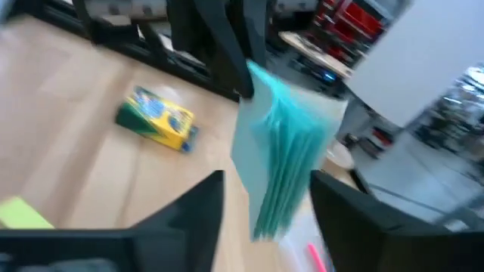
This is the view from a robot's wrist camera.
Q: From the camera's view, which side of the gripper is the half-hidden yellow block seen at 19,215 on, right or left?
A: left
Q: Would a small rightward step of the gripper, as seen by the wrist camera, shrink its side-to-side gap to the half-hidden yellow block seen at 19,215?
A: no
